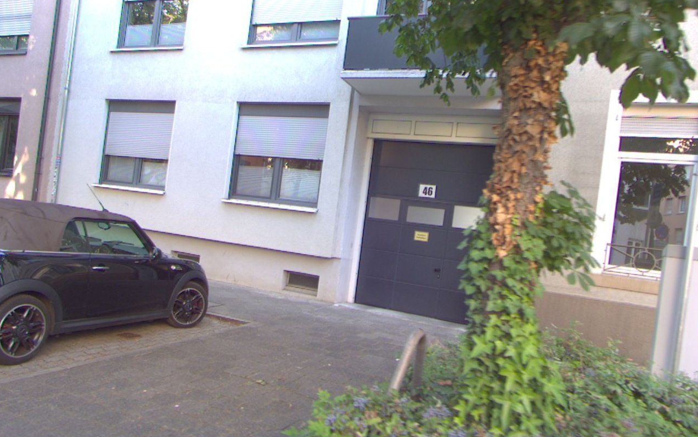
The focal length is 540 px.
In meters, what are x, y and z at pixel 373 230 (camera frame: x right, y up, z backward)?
(0.46, -0.22, -10.20)

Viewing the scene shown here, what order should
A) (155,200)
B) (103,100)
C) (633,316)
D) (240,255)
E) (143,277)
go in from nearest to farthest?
1. (143,277)
2. (633,316)
3. (240,255)
4. (155,200)
5. (103,100)

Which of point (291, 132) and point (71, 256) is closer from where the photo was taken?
point (71, 256)

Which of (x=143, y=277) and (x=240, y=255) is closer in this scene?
(x=143, y=277)

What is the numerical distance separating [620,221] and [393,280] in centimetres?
388

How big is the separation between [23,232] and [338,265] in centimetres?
561

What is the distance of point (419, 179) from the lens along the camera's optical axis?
9921mm

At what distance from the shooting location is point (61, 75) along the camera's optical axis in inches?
517

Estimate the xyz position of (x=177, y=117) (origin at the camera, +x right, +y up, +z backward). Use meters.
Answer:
(-3.65, 2.06, -11.54)

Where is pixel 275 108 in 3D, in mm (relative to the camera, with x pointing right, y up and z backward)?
(-1451, 2064, -10659)

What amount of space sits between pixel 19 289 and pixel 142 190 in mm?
7473

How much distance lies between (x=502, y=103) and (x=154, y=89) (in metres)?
10.4

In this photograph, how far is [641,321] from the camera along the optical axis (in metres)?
7.61

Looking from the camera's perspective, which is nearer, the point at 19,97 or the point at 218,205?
the point at 218,205

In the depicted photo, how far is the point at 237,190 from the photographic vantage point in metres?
11.0

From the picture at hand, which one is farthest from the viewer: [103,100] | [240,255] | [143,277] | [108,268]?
[103,100]

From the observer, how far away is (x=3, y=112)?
1416 cm

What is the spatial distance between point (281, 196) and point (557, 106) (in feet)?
26.4

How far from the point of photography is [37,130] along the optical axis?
13.4 metres

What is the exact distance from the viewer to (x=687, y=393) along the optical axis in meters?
5.00

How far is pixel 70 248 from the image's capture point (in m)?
5.53

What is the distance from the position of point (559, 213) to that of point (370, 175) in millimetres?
7371

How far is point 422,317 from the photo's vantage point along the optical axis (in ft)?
31.6
